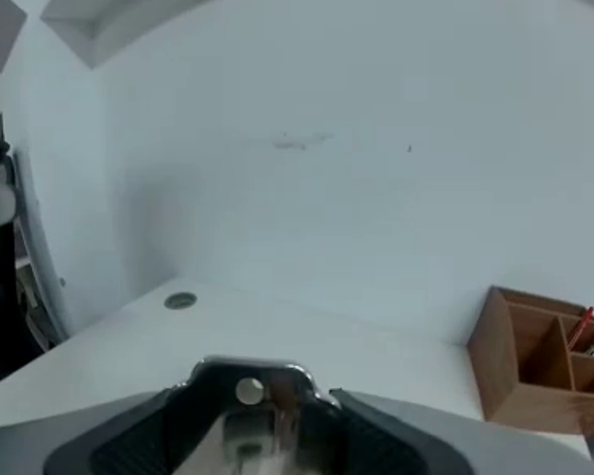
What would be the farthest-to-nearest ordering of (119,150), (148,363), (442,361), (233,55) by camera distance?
(119,150), (233,55), (442,361), (148,363)

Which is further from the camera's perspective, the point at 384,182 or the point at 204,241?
the point at 204,241

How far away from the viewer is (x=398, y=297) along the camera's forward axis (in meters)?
0.394

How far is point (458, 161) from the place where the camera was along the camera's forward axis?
1.042 feet

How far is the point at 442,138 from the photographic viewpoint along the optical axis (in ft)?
1.043

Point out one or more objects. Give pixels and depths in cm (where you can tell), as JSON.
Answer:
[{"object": "organizer", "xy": [545, 357]}, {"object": "white table", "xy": [267, 336], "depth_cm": 37.0}]

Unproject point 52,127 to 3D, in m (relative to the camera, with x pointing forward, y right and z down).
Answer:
(0.411, -0.597, -0.314)

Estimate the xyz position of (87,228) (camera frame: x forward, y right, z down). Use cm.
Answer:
(53.6, -58.7, -4.6)

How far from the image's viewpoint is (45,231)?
0.424 meters

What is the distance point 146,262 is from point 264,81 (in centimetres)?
54.1

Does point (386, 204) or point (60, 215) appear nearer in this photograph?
point (386, 204)

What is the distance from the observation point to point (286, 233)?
1.422ft

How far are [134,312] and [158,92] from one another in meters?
0.473

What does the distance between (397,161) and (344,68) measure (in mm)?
155

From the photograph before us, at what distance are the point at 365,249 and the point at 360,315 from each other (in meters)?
0.123

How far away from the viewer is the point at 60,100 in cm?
41.6

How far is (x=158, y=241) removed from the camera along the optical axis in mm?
557

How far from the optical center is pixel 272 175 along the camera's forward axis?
415 millimetres
